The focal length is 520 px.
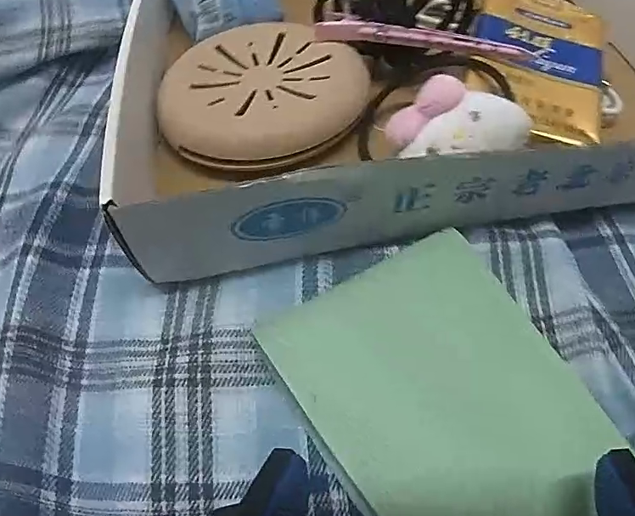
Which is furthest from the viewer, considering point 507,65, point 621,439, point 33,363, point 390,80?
point 390,80

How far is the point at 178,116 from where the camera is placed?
0.175 m

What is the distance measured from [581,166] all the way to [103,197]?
135mm

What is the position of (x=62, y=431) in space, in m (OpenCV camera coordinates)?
(-0.076, 0.045, 0.131)

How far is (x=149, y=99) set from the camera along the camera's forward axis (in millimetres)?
184

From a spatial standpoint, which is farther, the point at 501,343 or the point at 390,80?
the point at 390,80

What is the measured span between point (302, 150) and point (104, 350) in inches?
3.50

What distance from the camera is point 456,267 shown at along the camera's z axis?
14.9 cm

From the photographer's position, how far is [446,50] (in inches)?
7.13

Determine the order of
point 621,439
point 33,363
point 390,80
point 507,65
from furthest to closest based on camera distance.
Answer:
point 390,80
point 507,65
point 33,363
point 621,439

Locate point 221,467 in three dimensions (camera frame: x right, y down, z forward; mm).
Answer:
(-27, 52, 126)

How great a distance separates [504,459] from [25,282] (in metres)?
0.158

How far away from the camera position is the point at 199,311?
15.1 cm

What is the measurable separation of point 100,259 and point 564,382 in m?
0.150

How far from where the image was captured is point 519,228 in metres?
0.164

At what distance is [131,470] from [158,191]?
0.091 m

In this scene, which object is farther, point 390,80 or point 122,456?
point 390,80

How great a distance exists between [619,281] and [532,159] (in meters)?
0.059

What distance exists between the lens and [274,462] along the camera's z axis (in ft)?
0.351

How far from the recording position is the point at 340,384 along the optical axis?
0.130m

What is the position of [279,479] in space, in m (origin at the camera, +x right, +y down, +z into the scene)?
(-0.009, 0.045, 0.101)

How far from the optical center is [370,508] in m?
0.116
